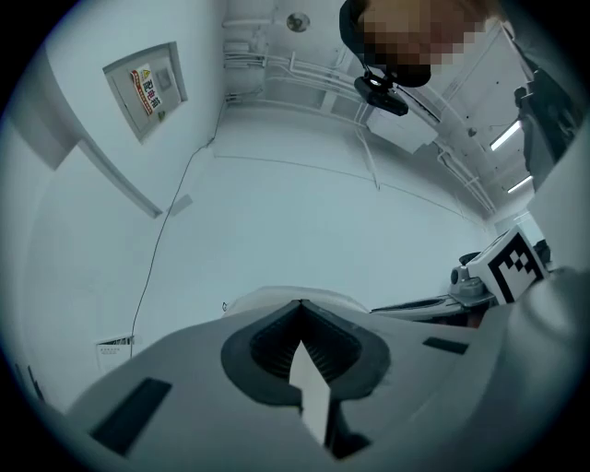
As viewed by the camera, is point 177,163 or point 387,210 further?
point 387,210

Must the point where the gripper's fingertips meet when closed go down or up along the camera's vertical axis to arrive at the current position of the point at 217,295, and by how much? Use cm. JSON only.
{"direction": "down", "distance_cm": 27.9}

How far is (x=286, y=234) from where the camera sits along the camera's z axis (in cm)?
88.8

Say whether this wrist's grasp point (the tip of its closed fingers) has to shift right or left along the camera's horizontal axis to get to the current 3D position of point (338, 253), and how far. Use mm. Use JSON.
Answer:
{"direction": "right", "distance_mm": 270}

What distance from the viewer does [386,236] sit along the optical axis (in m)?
1.056

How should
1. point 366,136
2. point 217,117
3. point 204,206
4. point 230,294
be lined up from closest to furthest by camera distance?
1. point 230,294
2. point 204,206
3. point 217,117
4. point 366,136

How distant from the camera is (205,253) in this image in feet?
2.438

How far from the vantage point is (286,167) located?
109.1 centimetres

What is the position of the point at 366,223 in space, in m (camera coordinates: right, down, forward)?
(0.554, -0.098, 1.054)

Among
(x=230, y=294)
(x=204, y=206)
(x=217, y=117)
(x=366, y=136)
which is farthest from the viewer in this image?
(x=366, y=136)

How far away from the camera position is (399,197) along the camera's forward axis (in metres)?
1.285

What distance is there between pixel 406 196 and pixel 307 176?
3.845 ft

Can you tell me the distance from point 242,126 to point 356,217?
143.1 cm

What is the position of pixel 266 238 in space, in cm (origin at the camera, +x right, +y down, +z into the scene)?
(-19.0, 1.6, 85.4)

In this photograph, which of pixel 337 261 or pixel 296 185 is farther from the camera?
pixel 296 185

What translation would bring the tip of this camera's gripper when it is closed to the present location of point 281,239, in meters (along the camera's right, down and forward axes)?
(-0.107, -0.031, 0.761)

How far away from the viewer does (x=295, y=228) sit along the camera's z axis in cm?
91.6

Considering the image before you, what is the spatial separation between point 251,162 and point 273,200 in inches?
16.58

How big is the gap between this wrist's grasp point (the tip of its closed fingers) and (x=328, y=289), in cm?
78.0

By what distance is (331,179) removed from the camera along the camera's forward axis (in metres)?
1.145

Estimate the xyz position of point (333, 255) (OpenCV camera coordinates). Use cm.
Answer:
(23.6, 13.3, 90.1)

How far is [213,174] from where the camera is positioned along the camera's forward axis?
93.9cm

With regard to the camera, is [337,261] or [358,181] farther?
[358,181]

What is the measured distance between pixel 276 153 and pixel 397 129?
60.10 inches

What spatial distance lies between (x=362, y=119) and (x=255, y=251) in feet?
6.862

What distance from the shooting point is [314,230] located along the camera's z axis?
939 millimetres

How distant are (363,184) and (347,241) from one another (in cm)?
64.3
